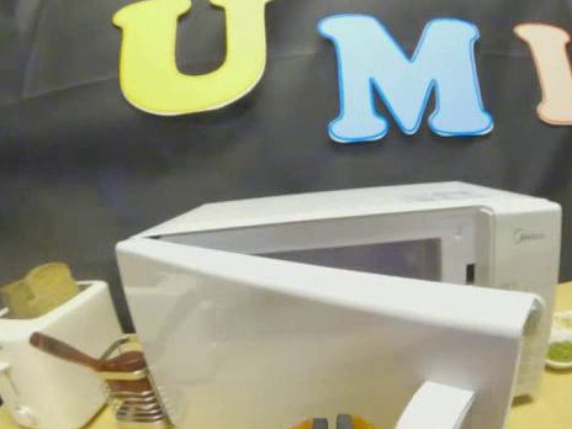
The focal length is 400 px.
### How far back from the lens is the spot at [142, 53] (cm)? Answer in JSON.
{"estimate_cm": 73.3}

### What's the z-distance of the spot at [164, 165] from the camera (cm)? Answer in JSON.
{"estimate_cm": 75.3}

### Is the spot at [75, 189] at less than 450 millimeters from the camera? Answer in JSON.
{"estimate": false}

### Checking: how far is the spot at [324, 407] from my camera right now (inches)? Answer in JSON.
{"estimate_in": 7.1}

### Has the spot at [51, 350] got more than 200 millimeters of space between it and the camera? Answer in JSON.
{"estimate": true}

